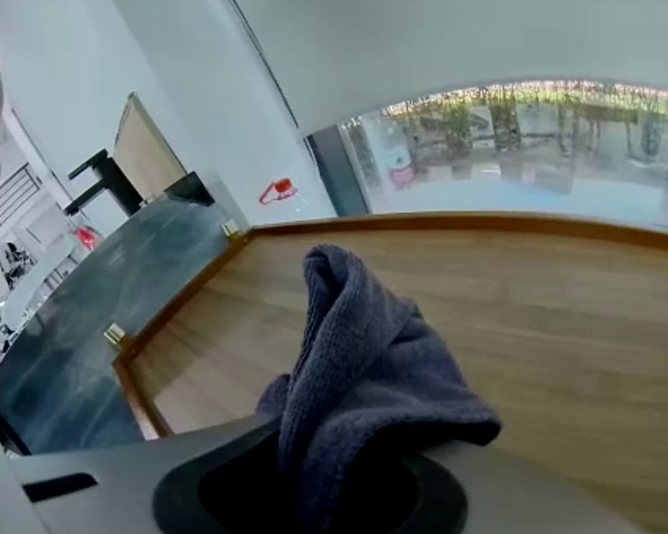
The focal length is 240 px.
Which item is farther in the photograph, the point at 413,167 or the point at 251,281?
the point at 413,167

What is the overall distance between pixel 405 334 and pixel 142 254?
35.5 cm

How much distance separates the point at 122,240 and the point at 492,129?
0.806 meters

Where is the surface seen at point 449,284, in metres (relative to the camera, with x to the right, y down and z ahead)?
(0.089, 0.012, 0.172)

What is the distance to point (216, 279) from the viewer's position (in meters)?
0.315

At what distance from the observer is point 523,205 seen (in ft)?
1.770

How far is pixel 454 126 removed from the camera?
22.36 inches

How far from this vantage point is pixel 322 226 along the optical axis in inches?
12.12

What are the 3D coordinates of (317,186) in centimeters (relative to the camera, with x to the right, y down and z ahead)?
(-4.0, -19.9, 57.9)

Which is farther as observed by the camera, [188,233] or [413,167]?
[413,167]

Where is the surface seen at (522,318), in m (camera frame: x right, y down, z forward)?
(0.121, 0.030, 0.127)

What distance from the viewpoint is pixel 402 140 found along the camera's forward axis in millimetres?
667

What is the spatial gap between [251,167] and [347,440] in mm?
474

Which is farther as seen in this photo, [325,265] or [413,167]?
[413,167]

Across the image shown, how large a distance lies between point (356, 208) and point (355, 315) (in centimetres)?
61.8

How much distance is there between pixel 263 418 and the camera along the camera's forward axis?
8.3 cm

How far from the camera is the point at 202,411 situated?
0.145 m

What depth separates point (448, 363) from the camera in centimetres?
9.5

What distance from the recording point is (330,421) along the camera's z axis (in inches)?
2.88

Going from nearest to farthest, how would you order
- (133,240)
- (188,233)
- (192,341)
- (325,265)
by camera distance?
(325,265), (192,341), (133,240), (188,233)

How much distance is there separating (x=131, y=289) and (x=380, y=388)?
0.351m

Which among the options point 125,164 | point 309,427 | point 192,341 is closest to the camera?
point 309,427

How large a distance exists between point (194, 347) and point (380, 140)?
737 mm
